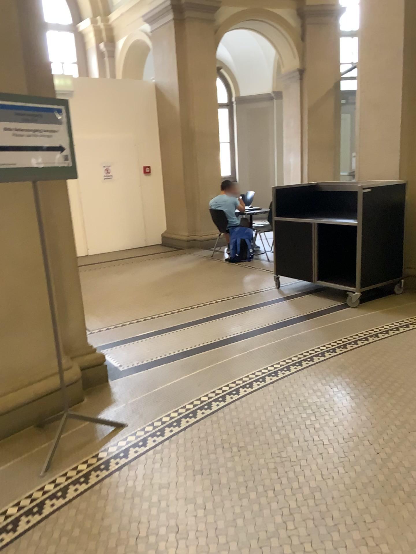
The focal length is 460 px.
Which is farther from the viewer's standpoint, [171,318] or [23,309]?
[171,318]

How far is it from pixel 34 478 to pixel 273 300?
3.19m

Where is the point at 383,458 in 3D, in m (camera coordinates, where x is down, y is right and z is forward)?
(0.89, 0.85, 2.24)

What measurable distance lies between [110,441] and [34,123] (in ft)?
5.56

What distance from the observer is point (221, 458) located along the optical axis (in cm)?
231

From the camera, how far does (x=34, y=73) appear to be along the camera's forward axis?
9.14 ft

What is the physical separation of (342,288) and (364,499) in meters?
3.09

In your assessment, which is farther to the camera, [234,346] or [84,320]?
[84,320]

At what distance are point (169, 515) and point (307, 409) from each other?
3.63 ft

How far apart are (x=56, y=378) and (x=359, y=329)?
2.52m

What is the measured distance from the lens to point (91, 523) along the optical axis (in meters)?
1.93

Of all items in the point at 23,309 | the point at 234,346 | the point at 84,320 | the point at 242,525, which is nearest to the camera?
the point at 242,525

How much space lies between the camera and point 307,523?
186 centimetres

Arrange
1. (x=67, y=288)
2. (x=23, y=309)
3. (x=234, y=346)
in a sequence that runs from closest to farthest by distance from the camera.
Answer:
(x=23, y=309), (x=67, y=288), (x=234, y=346)

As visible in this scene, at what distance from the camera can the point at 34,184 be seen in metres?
2.70

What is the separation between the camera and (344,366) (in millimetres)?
3287

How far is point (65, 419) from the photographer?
276 cm

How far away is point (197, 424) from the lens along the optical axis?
8.63 ft

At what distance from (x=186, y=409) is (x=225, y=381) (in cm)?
44

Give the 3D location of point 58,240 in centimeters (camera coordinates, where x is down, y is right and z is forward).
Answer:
(-23, -98, 299)

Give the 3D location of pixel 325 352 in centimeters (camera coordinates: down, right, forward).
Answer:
(59, 89, 353)

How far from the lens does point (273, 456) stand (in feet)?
7.56
